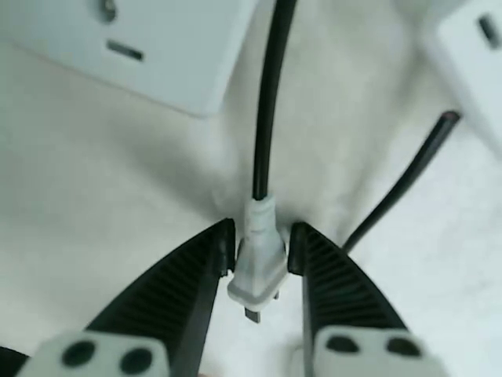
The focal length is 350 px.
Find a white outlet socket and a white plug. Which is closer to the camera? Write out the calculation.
White outlet socket: at (169, 51), depth ≈ 6.6 cm
White plug: at (260, 274), depth ≈ 12.0 cm
Depths: 6.6 < 12.0
Answer: white outlet socket
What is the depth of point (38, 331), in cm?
18.1
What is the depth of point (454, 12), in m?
0.061
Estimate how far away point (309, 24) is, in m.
0.082
